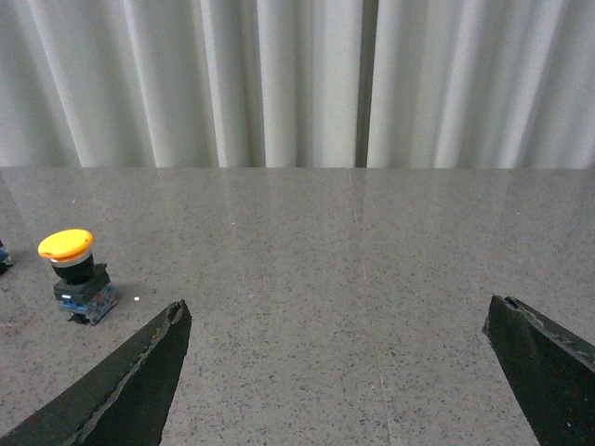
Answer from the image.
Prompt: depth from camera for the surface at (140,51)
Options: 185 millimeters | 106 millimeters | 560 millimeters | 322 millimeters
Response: 560 millimeters

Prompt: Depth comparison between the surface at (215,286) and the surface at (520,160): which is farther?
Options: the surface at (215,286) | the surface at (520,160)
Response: the surface at (520,160)

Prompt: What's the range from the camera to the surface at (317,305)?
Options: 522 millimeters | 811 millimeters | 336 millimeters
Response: 336 millimeters

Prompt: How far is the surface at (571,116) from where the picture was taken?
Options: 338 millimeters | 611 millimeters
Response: 611 millimeters

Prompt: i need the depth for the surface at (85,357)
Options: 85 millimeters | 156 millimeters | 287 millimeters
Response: 287 millimeters

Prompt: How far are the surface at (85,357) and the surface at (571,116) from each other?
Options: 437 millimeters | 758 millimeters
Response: 758 millimeters

